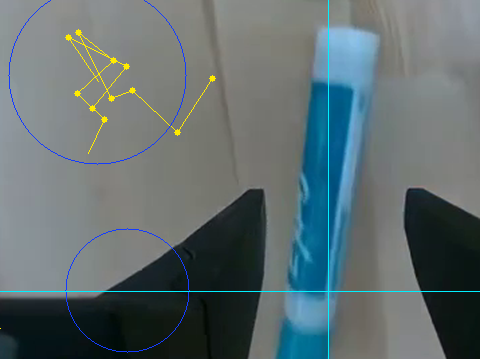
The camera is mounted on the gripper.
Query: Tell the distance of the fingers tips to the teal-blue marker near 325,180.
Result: The gap is 1.7cm.
